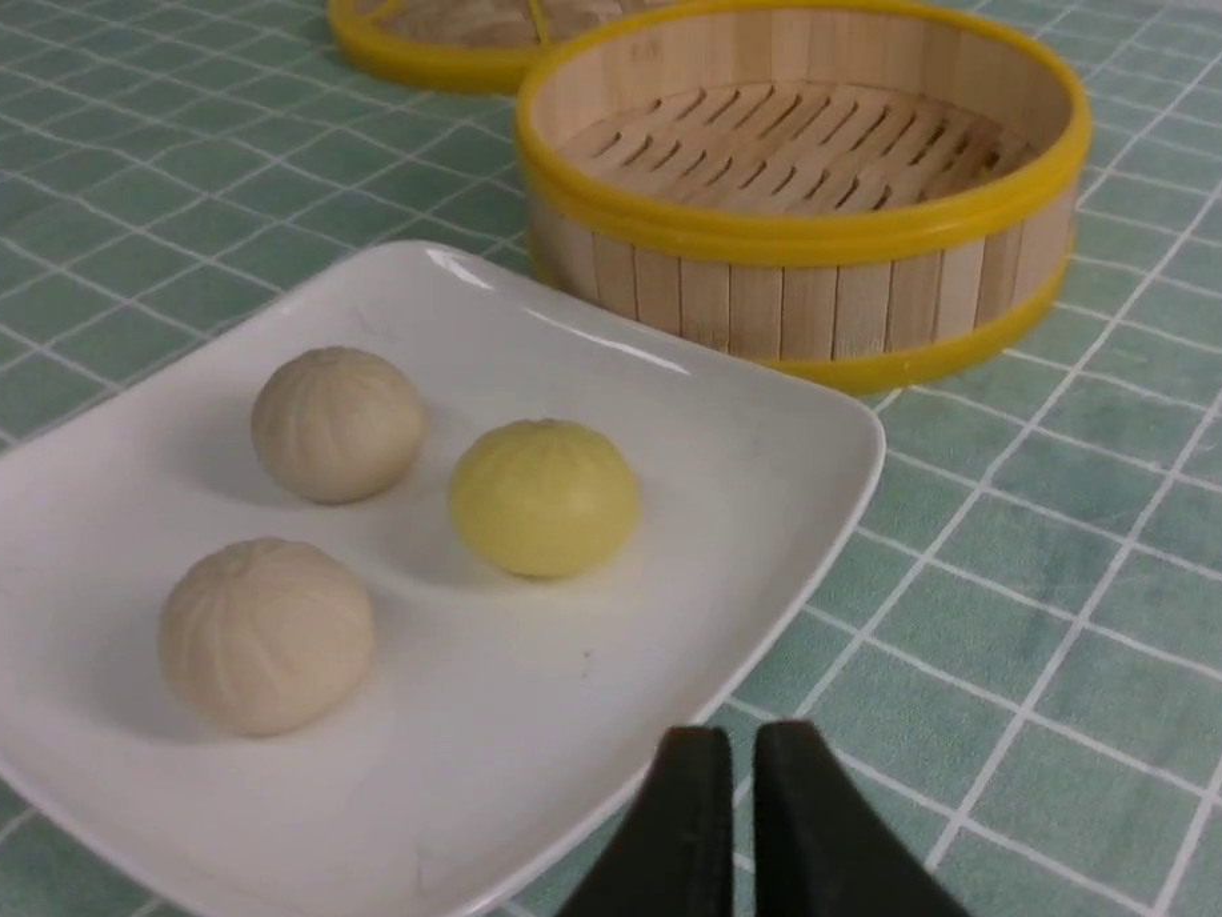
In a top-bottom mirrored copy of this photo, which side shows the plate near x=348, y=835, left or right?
left

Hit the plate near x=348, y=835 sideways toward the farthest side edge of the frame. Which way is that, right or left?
right

